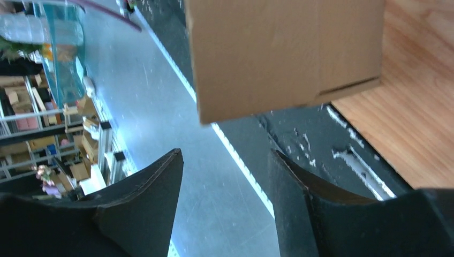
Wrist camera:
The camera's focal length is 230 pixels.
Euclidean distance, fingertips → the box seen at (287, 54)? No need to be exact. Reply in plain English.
roughly 3 inches
